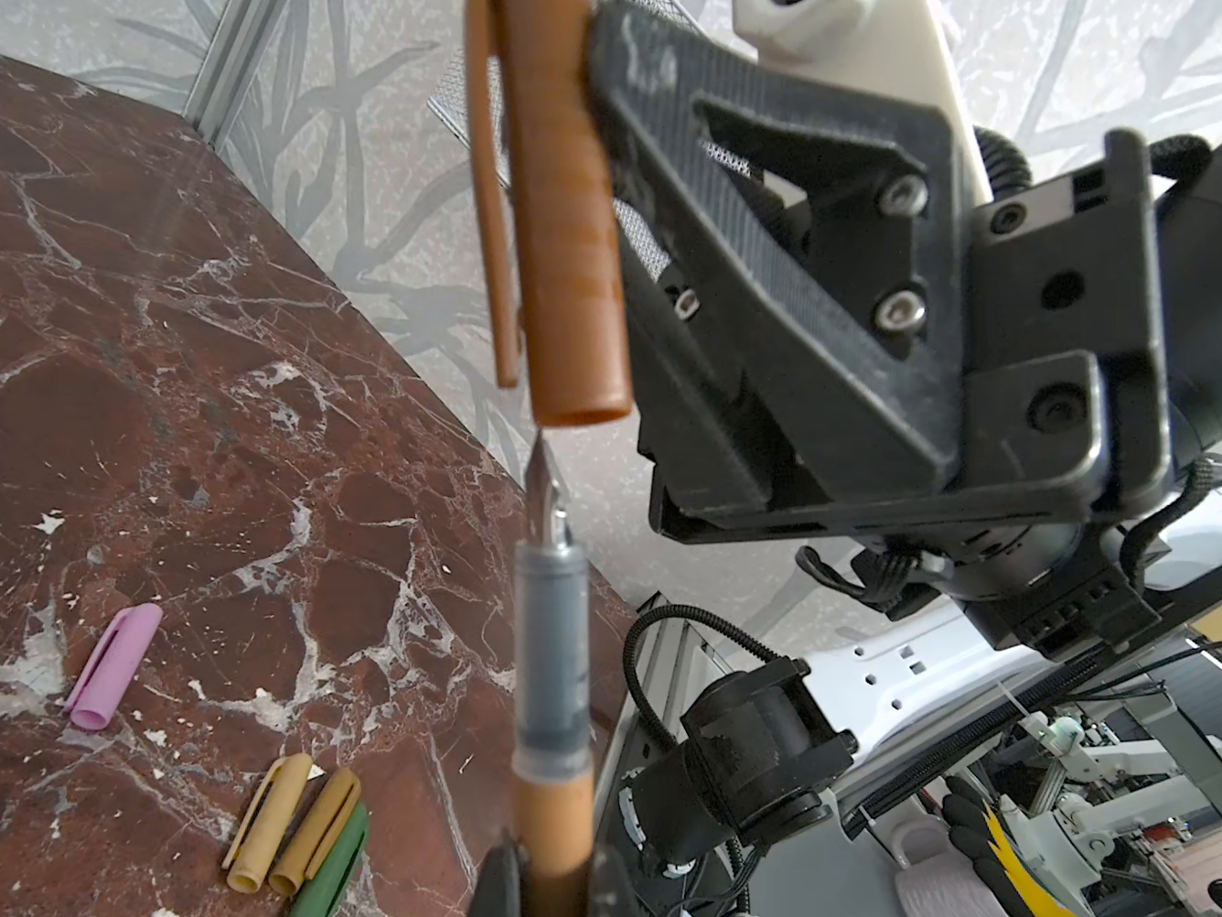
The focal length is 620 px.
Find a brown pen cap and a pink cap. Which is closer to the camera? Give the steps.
Brown pen cap: at (526, 26), depth ≈ 7.4 cm
Pink cap: at (112, 666), depth ≈ 25.9 cm
Comparison: 7.4 < 25.9
Closer to the camera: brown pen cap
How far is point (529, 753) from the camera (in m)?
0.088
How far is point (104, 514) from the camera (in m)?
0.311
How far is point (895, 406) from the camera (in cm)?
9.4
